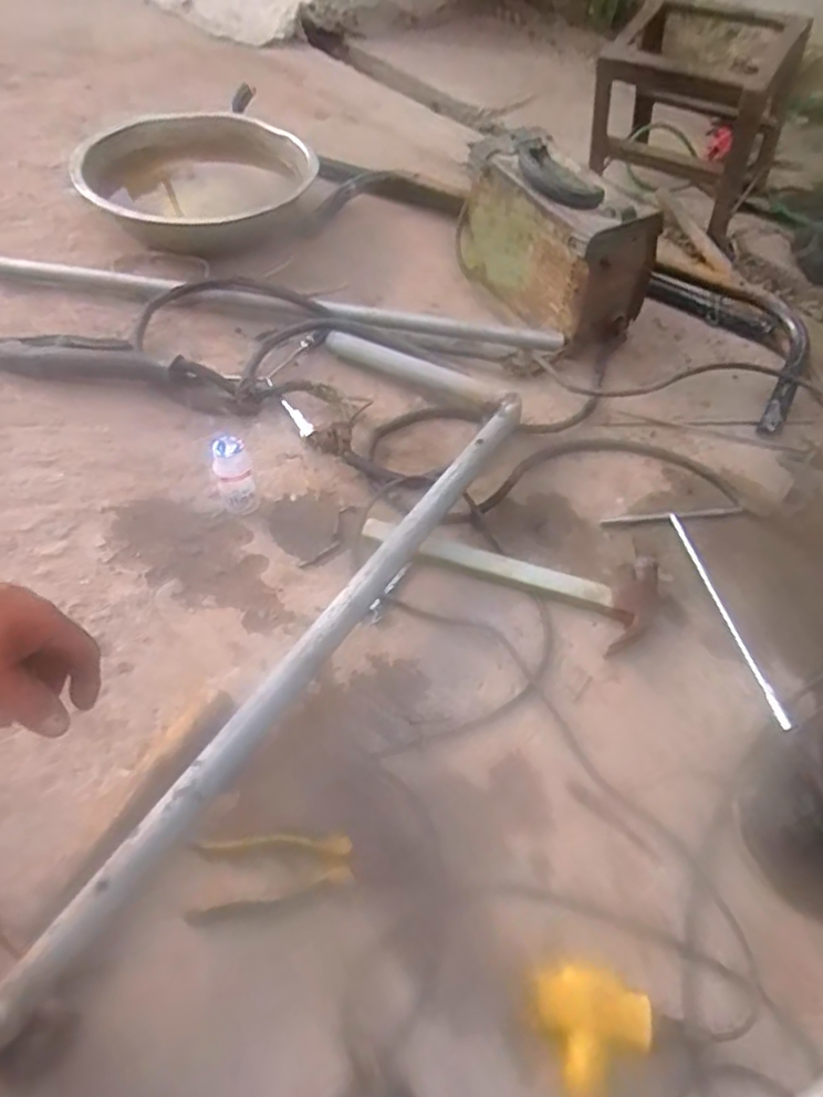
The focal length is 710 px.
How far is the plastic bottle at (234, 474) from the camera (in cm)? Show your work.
Edges: (225, 435), (241, 513)
True size ≈ 9.1 cm
Size in pixels = √((241 - 225)² + (513 - 435)²) = 80 px
Distance from the camera = focal length × true size / size in pixels = 710 × 9.1 / 80 = 80.8 cm
